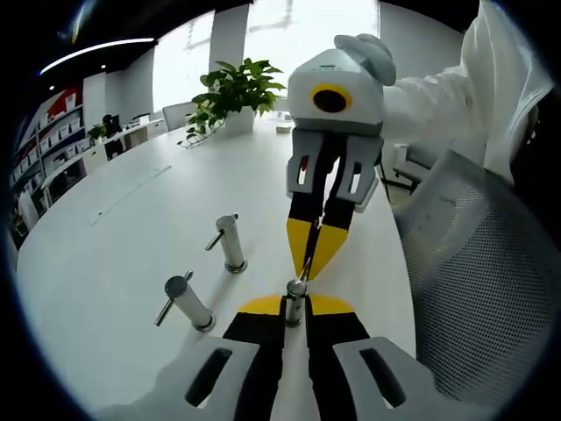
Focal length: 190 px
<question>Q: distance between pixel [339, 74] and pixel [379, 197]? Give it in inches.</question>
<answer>It's about 12 in.</answer>
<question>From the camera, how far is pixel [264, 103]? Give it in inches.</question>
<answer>Roughly 28 in from the viewpoint.</answer>
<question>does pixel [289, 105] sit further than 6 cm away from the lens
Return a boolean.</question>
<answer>True</answer>
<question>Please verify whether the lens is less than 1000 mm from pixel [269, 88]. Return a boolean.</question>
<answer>True</answer>
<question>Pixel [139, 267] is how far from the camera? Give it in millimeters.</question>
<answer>It's 175 mm away.</answer>
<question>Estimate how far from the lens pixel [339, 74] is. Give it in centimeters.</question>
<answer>The depth is 9 cm.</answer>
